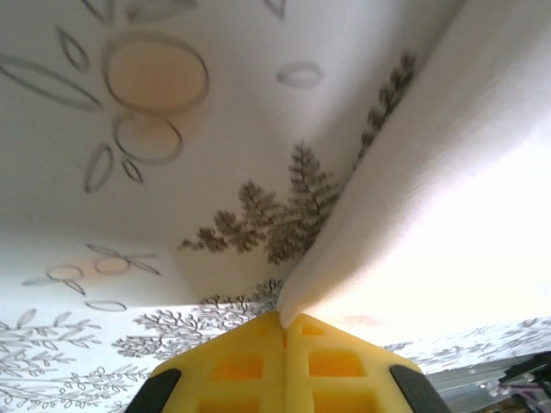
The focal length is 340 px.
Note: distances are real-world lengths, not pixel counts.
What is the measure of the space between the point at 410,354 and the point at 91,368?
17.2 cm

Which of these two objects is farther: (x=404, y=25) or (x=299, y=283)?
(x=299, y=283)

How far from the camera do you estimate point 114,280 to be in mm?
73

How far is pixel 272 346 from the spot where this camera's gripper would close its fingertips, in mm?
23

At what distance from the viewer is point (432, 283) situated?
10.5 cm

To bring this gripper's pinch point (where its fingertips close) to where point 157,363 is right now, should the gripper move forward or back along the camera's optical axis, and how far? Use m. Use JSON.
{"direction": "forward", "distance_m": 0.022}

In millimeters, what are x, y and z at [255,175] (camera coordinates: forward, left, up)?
(60, 4, 6)

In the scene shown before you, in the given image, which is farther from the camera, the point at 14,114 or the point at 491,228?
the point at 491,228

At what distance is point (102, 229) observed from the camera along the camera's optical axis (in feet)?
0.200

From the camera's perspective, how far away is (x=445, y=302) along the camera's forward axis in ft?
0.417

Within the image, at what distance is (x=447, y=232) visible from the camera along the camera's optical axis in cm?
7.8

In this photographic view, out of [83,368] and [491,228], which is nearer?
[491,228]

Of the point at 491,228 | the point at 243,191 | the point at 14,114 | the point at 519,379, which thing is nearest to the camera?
the point at 14,114

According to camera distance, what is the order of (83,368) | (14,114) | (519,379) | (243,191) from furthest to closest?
1. (519,379)
2. (83,368)
3. (243,191)
4. (14,114)

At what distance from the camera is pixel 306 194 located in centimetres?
6.8

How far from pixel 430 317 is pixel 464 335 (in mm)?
79

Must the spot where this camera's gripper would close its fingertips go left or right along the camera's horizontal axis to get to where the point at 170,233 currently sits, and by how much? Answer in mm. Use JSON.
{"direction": "left", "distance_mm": 23}

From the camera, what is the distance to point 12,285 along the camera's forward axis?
0.067m

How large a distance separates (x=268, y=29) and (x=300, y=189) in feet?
0.102

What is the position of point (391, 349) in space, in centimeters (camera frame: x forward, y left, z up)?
(18.3, -6.2, -7.8)

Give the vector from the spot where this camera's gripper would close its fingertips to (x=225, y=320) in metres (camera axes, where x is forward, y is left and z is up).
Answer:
(0.009, 0.018, 0.000)

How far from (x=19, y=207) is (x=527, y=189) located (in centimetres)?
9.7

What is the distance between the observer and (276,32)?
0.139 feet

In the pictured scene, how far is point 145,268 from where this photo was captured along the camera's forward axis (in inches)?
2.86

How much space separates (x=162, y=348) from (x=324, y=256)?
66mm

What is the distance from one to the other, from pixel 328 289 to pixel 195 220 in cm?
3.8

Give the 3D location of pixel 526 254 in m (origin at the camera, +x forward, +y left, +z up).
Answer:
(0.104, -0.078, -0.015)
